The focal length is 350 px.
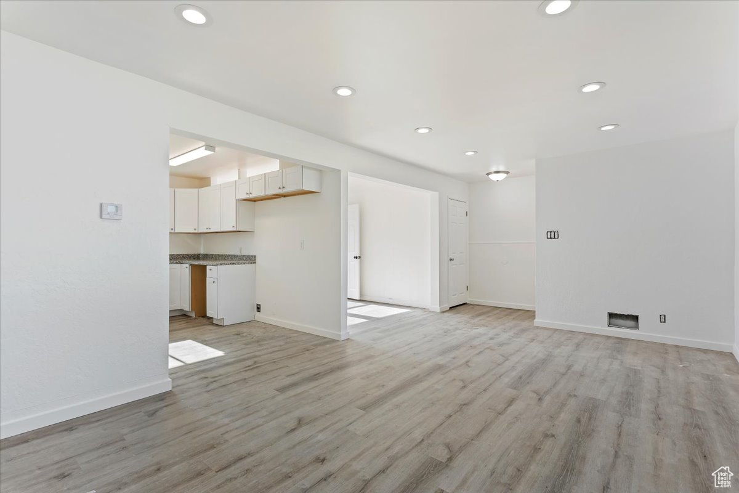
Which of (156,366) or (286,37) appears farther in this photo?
(156,366)

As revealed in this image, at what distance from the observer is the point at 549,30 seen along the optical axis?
7.11ft

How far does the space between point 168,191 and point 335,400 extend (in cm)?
216

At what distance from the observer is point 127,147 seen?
2.71 m

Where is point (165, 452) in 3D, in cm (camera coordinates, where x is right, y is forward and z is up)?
(-117, 203, -118)

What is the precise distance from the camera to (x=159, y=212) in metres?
2.88

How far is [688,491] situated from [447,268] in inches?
196

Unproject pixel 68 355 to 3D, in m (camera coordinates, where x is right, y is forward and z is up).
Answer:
(-2.06, 2.42, -0.75)

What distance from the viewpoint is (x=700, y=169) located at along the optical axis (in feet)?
13.7

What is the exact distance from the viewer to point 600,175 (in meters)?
4.84

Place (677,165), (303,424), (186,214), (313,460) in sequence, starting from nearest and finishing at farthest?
(313,460) → (303,424) → (677,165) → (186,214)

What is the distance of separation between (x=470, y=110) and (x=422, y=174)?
103 inches

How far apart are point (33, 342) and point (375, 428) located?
2.28 meters

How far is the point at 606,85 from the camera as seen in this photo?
9.54 feet

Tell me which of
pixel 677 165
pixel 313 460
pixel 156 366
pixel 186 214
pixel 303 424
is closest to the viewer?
pixel 313 460

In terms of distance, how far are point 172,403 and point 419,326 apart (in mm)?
3446

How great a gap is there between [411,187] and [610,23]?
3.83m

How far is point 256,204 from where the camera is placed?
5.79m

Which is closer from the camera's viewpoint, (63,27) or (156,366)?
(63,27)

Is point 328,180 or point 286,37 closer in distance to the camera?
point 286,37

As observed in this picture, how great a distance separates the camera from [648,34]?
7.23 feet

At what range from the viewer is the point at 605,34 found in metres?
2.21

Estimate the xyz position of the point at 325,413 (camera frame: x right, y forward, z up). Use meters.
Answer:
(-0.31, 2.51, -1.19)
